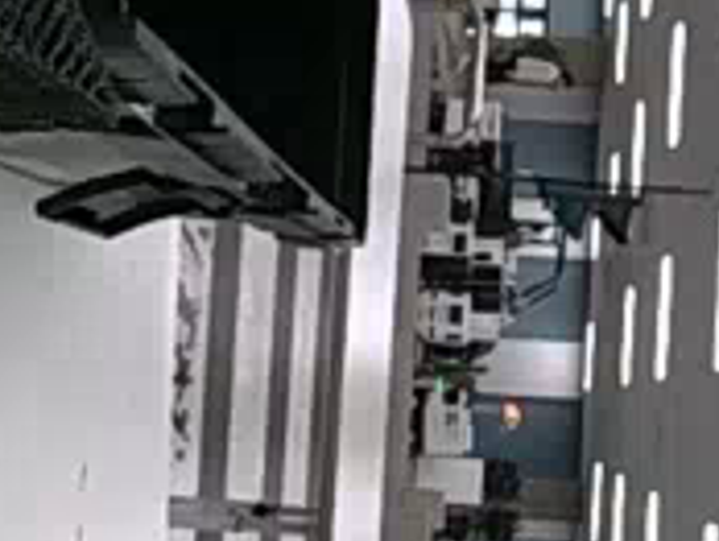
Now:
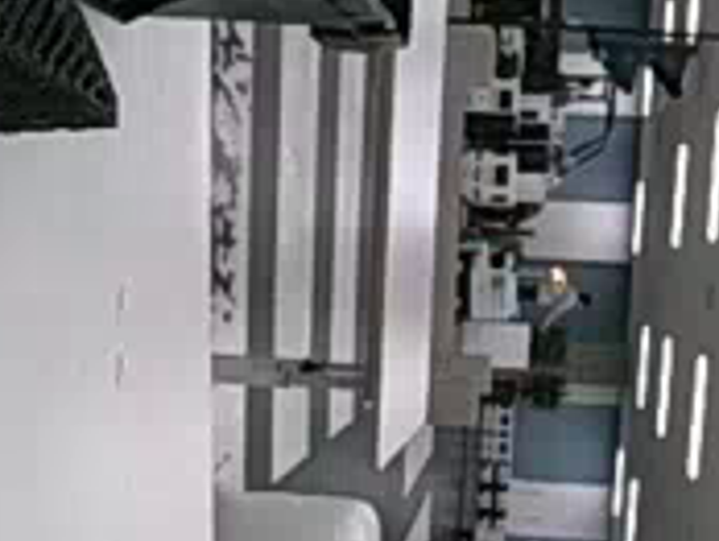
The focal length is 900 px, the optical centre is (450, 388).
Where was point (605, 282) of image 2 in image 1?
[557, 418]
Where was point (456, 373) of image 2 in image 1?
[409, 509]
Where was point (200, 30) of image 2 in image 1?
[172, 220]
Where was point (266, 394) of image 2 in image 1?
[216, 538]
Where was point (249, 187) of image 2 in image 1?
[208, 328]
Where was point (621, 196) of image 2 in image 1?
[572, 334]
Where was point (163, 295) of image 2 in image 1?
[124, 465]
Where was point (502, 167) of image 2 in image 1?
[456, 306]
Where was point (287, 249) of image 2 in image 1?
[242, 387]
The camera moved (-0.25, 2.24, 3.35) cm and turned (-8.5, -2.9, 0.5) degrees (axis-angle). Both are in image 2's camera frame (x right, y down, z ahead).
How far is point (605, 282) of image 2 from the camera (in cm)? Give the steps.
In image 1: (557, 418)
Lens distortion: small
Without the rotation = (557, 418) rotated by (8.5, 2.9, -0.5) degrees = (604, 283)
Disparity in x = 604 - 605 = -1 px, too small to triangulate
Depth: about 1094.8 cm
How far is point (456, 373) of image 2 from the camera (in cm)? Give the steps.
In image 1: (409, 509)
Lens distortion: small
Without the rotation = (409, 509) rotated by (8.5, 2.9, -0.5) degrees = (455, 375)
Disparity in y = 375 - 373 = 2 px, too small to triangulate
Depth: about 738.2 cm
